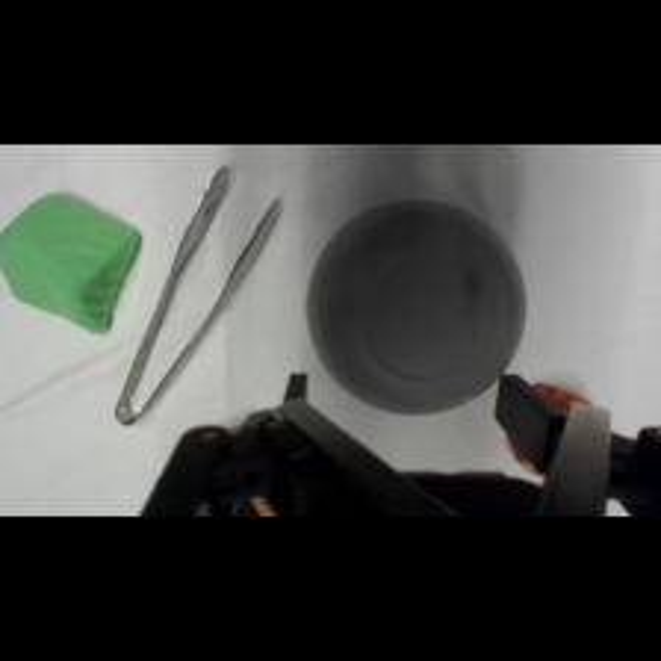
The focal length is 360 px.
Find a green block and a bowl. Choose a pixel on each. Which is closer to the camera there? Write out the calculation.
Green block: at (69, 261), depth ≈ 26.5 cm
Bowl: at (417, 305), depth ≈ 23.8 cm
Depths: 23.8 < 26.5
Closer: bowl
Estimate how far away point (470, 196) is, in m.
0.277
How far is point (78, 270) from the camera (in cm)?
26.6
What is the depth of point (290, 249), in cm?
29.3
